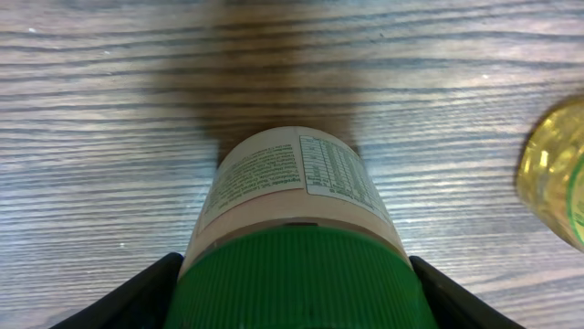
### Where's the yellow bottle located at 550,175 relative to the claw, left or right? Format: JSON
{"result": "right"}

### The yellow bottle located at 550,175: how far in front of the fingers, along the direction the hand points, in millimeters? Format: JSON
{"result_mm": 34}

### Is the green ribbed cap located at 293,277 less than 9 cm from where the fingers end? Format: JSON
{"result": true}

